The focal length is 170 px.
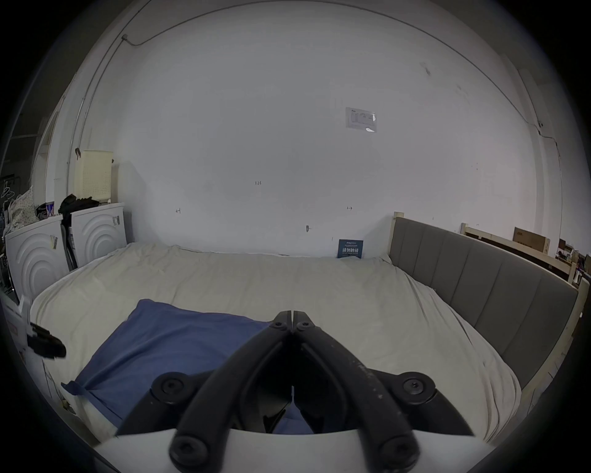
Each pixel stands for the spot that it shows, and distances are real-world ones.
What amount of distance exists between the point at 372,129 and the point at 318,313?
119.7 centimetres

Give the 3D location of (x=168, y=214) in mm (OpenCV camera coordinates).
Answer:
(-1014, -181, 1144)

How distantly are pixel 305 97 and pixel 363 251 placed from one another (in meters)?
1.165

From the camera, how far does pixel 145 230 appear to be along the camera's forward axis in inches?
46.33

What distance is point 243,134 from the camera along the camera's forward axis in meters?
1.020

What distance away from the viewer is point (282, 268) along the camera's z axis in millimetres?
920

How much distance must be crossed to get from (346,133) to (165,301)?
4.424 feet

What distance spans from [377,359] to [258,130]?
131.3 centimetres

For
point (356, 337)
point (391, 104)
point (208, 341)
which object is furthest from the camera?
point (391, 104)

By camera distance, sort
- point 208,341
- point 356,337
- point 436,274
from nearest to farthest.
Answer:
point 208,341 → point 356,337 → point 436,274

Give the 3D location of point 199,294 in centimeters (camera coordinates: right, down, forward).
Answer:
(-37.4, 22.2, 58.6)

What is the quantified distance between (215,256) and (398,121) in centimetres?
160.4

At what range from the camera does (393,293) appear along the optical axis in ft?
2.114

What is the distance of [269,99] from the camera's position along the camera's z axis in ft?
3.135

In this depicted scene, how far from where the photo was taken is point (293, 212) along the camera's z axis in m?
1.142

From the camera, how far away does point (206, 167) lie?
107.0cm

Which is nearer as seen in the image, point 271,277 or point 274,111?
point 271,277

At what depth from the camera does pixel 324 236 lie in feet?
3.853

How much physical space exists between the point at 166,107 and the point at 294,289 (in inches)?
67.55

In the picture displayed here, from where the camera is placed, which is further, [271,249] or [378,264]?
[271,249]

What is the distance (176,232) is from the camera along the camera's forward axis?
117.6cm

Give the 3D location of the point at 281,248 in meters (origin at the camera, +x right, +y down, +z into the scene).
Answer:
(-0.096, 0.083, 1.194)

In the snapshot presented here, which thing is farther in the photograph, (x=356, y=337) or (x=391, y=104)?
(x=391, y=104)
